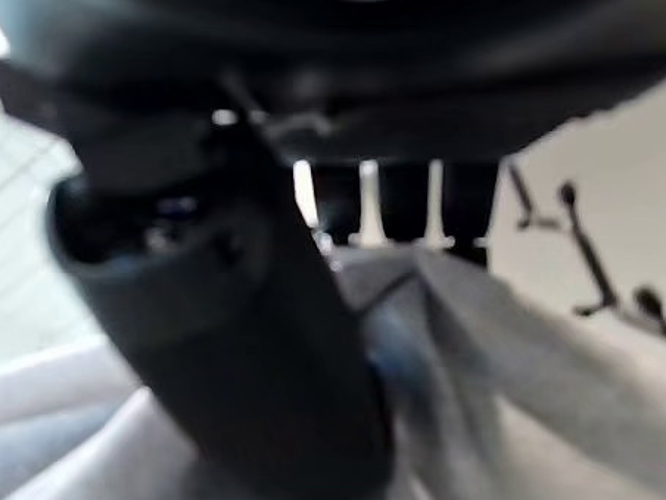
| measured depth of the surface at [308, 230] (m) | 0.069 |
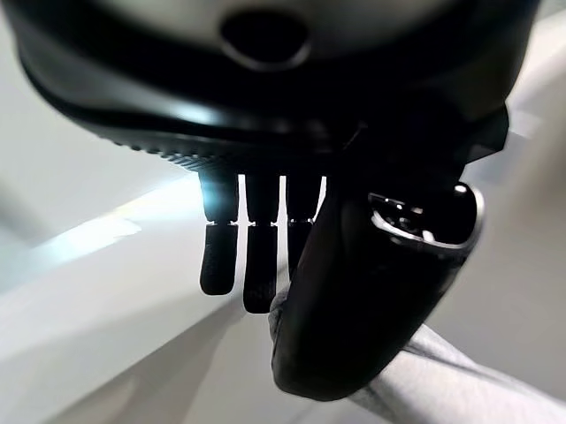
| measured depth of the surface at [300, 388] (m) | 0.084 |
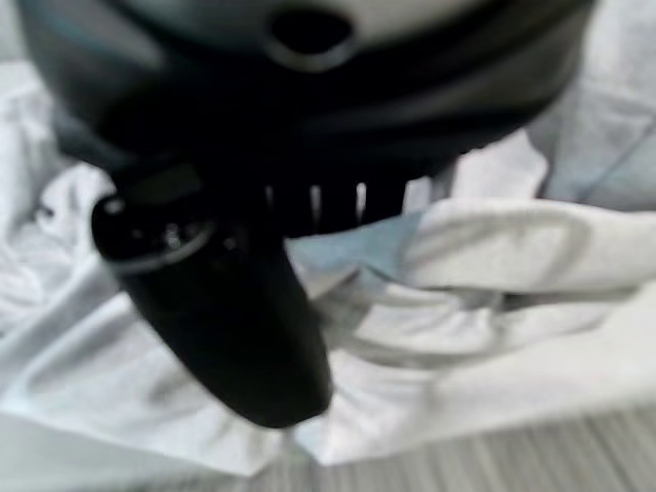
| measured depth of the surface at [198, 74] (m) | 0.063 |
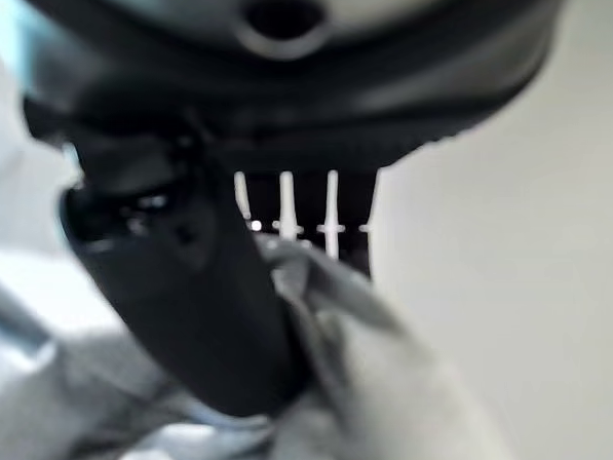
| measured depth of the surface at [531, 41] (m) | 0.052 |
